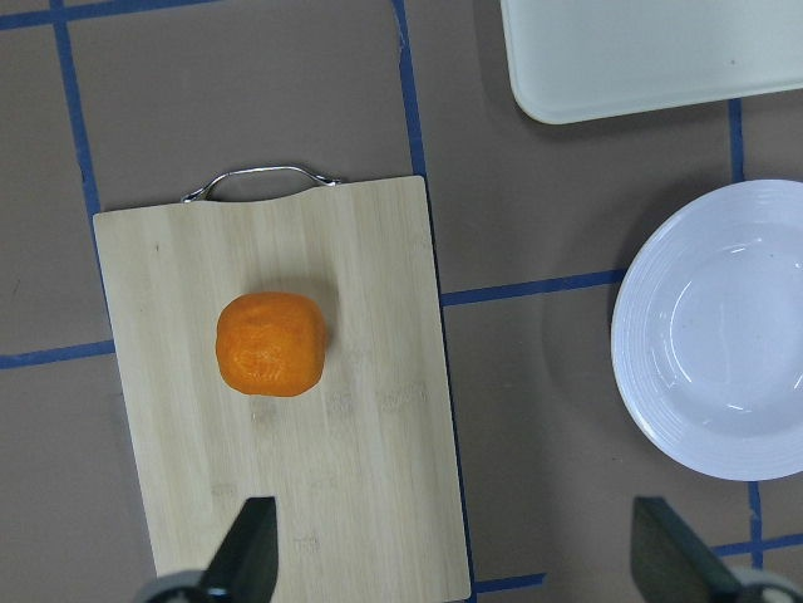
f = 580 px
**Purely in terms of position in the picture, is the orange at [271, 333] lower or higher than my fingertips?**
higher

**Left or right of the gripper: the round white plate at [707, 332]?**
right

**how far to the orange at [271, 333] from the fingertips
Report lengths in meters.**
0.23 meters

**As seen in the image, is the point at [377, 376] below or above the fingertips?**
above

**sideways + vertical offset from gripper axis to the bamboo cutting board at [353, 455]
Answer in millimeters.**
left by 54 millimeters, down by 91 millimeters

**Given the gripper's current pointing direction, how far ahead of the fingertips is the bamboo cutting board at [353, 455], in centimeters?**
28 centimeters

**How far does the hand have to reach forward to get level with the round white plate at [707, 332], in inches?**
12 inches

